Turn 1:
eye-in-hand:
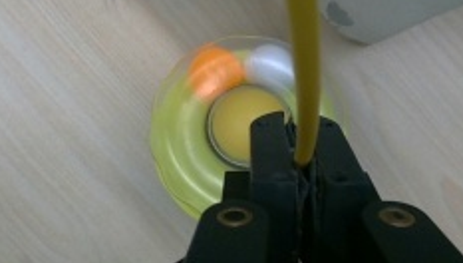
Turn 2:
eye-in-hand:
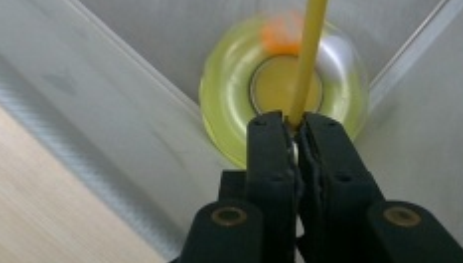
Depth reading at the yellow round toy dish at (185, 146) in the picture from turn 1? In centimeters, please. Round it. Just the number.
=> 17
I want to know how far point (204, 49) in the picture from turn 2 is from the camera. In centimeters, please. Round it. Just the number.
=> 27
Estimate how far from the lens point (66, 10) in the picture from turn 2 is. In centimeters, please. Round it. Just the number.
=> 27
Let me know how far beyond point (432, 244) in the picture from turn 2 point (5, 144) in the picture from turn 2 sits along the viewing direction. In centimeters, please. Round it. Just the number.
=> 23
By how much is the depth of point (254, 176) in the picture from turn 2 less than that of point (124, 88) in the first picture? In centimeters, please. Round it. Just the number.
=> 17
